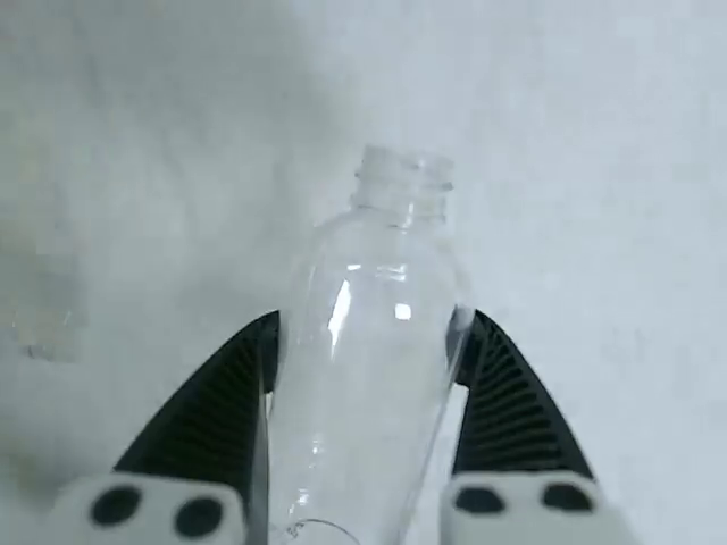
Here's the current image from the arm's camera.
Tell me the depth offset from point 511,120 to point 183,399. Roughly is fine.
Around -71 mm.
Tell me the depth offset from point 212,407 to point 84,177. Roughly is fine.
Around 79 mm.
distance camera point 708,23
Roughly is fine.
Around 159 mm.
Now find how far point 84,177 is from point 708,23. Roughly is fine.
Around 209 mm.
